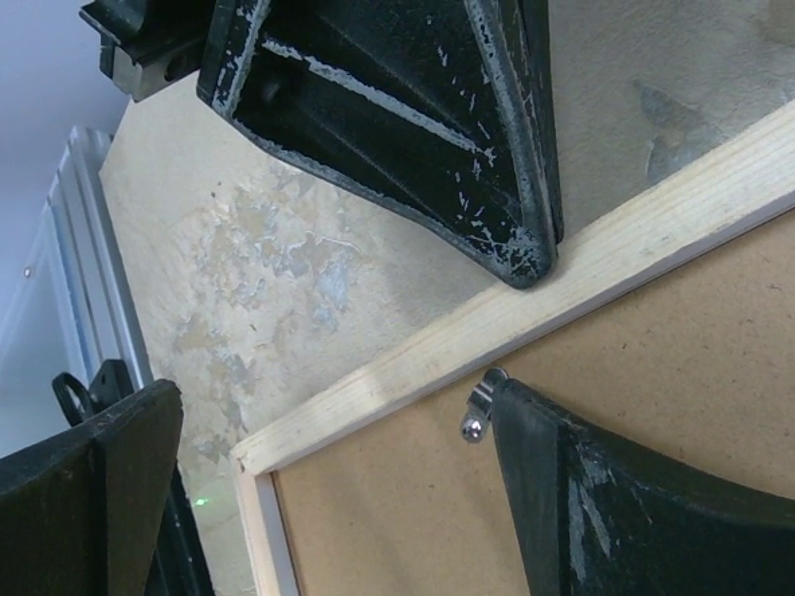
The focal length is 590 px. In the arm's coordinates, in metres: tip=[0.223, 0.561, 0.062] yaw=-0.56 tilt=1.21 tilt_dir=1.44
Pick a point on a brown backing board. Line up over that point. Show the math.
Brown backing board: pixel (732, 365)
Spot straight below the gripper: (411, 392)
Gap right in the picture ≈ 0.078 m
Gap up in the picture ≈ 0.004 m
Picture right, in the arm's axes = (cos(yaw), sin(yaw)) = (cos(-0.56), sin(-0.56)) = (0.847, -0.531)
Picture up, in the arm's axes = (-sin(yaw), cos(yaw)) = (0.531, 0.847)
Move = gap right × picture right + gap up × picture up = 0.078 × (0.847, -0.531) + 0.004 × (0.531, 0.847) = (0.068, -0.038) m
Target = tip + move = (0.223, 0.561) + (0.068, -0.038) = (0.291, 0.523) m
Distance to move = √(0.068² + (-0.038)²) = 0.078 m
Already lined up (within 0.02 m)? 0.078 ≥ 0.02, so no
